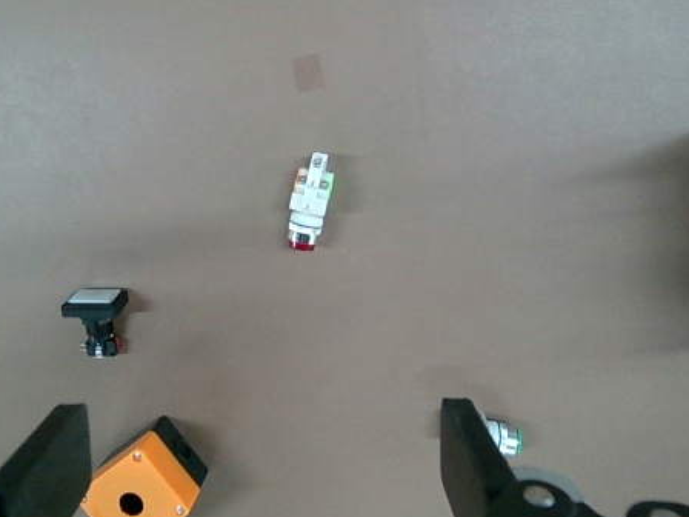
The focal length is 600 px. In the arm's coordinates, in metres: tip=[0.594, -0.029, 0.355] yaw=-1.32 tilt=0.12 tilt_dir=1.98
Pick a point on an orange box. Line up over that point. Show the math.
Orange box: at (136, 491)
Spot straight below the gripper: (343, 215)
Error right in the picture: about -0.176 m
Error up in the picture: about -0.227 m
Picture right, in the arm's axes = (cos(yaw), sin(yaw)) = (cos(-1.32), sin(-1.32)) = (0.248, -0.969)
Picture up, in the arm's axes = (-sin(yaw), cos(yaw)) = (0.969, 0.248)
Move = error right * picture right + error up * picture up = -0.176 * (0.248, -0.969) + (-0.227) * (0.969, 0.248) = (-0.264, 0.114) m
Goal = tip + move = (0.594, -0.029) + (-0.264, 0.114) = (0.330, 0.085) m
Length of the move = sqrt((-0.264)^2 + 0.114^2) = 0.288 m
Already lined up (within 0.02 m)? 0.288 >= 0.02, so no
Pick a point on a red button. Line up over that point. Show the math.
Red button: at (309, 206)
Spot straight below the gripper: (343, 215)
Error right in the picture: about -0.026 m
Error up in the picture: about 0.013 m
Picture right, in the arm's axes = (cos(yaw), sin(yaw)) = (cos(-1.32), sin(-1.32)) = (0.248, -0.969)
Picture up, in the arm's axes = (-sin(yaw), cos(yaw)) = (0.969, 0.248)
Move = error right * picture right + error up * picture up = -0.026 * (0.248, -0.969) + 0.013 * (0.969, 0.248) = (0.006, 0.028) m
Goal = tip + move = (0.594, -0.029) + (0.006, 0.028) = (0.600, -0.001) m
Length of the move = sqrt(0.006^2 + 0.028^2) = 0.029 m
Already lined up (within 0.02 m)? 0.029 >= 0.02, so no
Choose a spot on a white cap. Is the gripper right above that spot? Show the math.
White cap: at (97, 313)
Spot straight below the gripper: (343, 215)
Error right in the picture: about -0.216 m
Error up in the picture: about -0.081 m
Picture right, in the arm's axes = (cos(yaw), sin(yaw)) = (cos(-1.32), sin(-1.32)) = (0.248, -0.969)
Picture up, in the arm's axes = (-sin(yaw), cos(yaw)) = (0.969, 0.248)
Move = error right * picture right + error up * picture up = -0.216 * (0.248, -0.969) + (-0.081) * (0.969, 0.248) = (-0.132, 0.189) m
Goal = tip + move = (0.594, -0.029) + (-0.132, 0.189) = (0.462, 0.160) m
Length of the move = sqrt((-0.132)^2 + 0.189^2) = 0.231 m
Lined up (within 0.02 m)? 0.231 >= 0.02, so no
